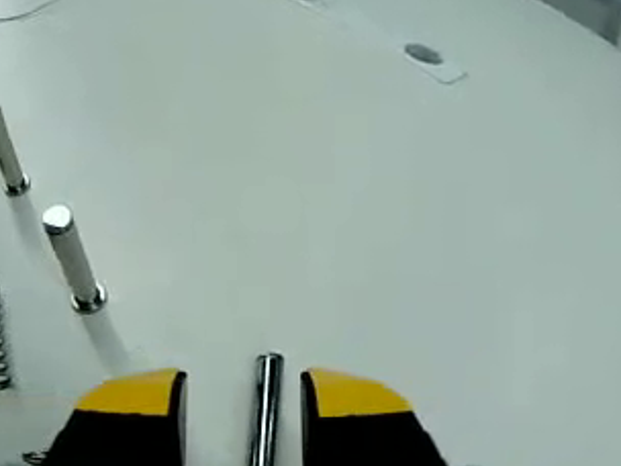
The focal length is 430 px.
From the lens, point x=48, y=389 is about 14.8cm away.
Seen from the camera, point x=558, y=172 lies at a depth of 31.3cm.
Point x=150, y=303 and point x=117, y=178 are 8.6cm apart.
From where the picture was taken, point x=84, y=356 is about 16.2cm away.
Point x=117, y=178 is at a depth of 22.8cm.
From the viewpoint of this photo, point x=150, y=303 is 18.6cm away.
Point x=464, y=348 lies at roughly 20.1cm from the camera.
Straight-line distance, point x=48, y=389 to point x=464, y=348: 19.0cm.
